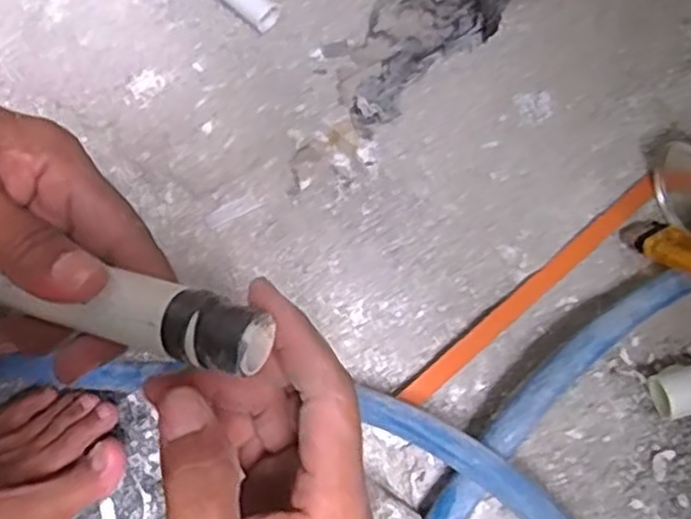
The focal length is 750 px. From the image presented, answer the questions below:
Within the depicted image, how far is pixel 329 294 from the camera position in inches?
17.91

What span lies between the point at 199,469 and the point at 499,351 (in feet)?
0.79

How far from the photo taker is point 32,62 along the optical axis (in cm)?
50.0

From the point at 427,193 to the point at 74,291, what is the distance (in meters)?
0.25

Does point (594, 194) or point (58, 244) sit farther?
point (594, 194)

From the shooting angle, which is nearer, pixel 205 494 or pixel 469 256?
pixel 205 494

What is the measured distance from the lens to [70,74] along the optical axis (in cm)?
48.9

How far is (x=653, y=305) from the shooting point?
41.5cm

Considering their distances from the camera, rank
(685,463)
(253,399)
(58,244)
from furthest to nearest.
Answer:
(685,463) > (253,399) > (58,244)

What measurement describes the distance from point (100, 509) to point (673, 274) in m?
0.42

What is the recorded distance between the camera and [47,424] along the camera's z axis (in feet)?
1.74

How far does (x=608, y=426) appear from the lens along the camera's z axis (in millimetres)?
429

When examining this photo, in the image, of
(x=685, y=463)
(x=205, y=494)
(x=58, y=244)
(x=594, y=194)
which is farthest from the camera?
(x=594, y=194)

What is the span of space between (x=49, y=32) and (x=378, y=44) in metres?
0.21

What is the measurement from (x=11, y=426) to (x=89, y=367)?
29.0 cm

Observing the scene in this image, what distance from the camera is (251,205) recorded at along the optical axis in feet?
1.54

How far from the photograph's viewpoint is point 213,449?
0.841ft

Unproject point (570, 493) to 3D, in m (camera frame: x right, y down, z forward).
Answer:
(0.126, 0.131, 0.415)

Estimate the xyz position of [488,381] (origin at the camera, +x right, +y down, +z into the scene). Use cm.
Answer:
(8.4, 7.1, 43.8)

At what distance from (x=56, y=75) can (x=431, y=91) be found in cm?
24.1

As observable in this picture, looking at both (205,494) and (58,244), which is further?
(58,244)

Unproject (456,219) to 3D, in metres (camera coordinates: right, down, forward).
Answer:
(0.068, -0.024, 0.459)

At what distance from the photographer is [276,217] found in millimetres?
467
